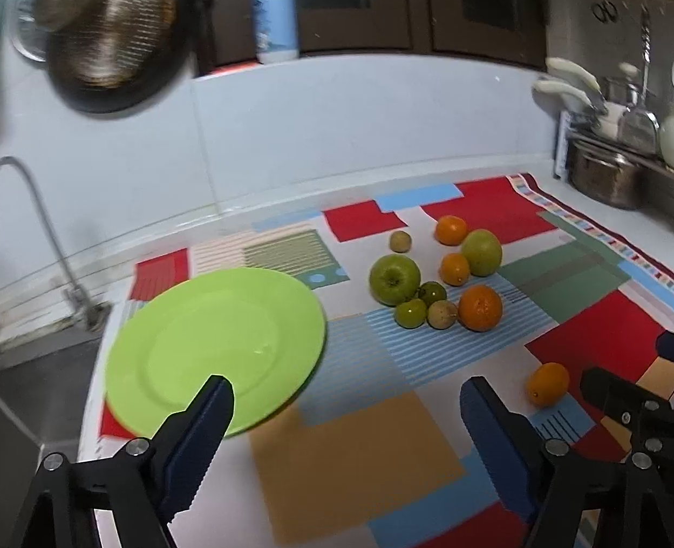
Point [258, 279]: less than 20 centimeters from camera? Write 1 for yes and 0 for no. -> 0
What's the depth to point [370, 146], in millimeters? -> 501
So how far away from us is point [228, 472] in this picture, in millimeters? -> 190
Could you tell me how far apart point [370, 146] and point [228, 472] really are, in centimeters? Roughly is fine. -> 48
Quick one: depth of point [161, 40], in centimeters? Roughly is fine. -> 28
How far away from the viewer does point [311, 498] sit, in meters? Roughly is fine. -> 0.17
